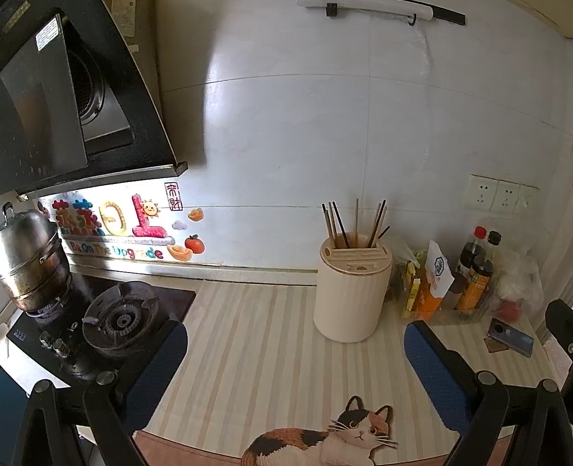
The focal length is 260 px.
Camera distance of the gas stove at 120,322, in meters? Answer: Approximately 0.523 m.
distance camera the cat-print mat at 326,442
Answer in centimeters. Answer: Approximately 32.2 cm.
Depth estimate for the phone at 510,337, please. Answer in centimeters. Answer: Approximately 43.5 cm.
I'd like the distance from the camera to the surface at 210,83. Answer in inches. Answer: Approximately 18.0 in.
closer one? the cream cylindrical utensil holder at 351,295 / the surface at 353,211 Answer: The cream cylindrical utensil holder at 351,295.
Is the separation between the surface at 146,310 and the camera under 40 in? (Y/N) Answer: Y.
